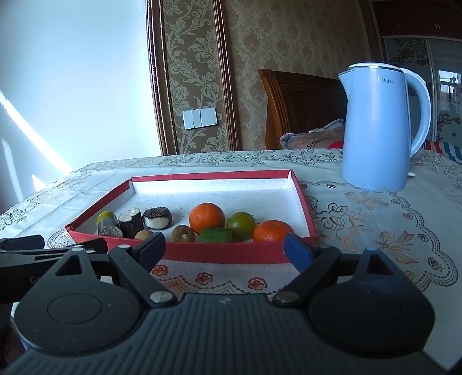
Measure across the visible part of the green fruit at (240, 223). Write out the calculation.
Real size ≈ 3.2 cm
Edge pixels: (235, 238), (245, 212)
Size in the image = √((245 − 235)² + (238 − 212)²) = 28 px
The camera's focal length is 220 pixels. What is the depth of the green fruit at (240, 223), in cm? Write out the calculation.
Distance from the camera = focal length × real size / size in the image = 220 × 3.2 / 28 = 25.1 cm
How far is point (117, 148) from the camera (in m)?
0.921
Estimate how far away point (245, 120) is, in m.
1.211
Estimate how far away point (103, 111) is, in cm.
84.1
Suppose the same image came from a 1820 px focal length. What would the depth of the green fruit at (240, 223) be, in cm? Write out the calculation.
Distance from the camera = focal length × real size / size in the image = 1820 × 3.2 / 28 = 208.0 cm
